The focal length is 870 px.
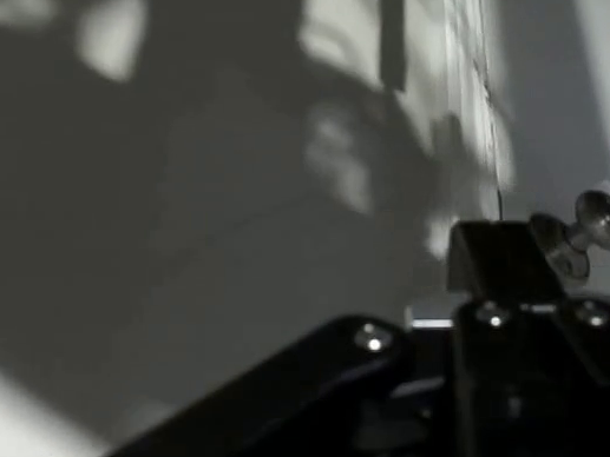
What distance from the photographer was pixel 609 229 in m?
0.664

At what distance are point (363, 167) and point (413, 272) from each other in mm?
83

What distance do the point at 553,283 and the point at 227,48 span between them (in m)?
0.460

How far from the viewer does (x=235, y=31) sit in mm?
592

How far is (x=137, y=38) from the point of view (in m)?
0.527

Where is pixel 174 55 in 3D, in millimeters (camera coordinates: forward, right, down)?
(538, -81, -107)

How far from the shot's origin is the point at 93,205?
1.438 ft

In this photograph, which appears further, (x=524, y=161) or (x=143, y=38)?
(x=524, y=161)

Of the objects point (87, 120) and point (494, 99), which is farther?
point (494, 99)

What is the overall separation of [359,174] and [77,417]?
27.3 centimetres

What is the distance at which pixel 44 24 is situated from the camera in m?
0.488

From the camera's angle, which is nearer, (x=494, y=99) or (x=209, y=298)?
(x=209, y=298)

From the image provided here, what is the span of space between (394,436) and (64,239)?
1.059ft

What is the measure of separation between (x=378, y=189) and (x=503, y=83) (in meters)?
0.278

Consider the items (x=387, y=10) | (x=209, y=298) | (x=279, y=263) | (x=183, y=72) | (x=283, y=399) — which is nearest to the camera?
(x=283, y=399)

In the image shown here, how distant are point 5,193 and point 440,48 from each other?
457 millimetres

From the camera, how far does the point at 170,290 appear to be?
0.438 meters

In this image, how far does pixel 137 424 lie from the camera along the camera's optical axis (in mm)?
388

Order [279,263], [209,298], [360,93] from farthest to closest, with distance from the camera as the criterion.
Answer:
[360,93], [279,263], [209,298]

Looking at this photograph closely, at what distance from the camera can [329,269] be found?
0.514m

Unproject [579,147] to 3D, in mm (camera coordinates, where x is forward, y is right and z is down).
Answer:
(828, 267, -79)

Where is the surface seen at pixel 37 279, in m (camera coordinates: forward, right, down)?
(0.398, -0.121, 0.023)

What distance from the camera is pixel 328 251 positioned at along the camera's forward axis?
1.714ft
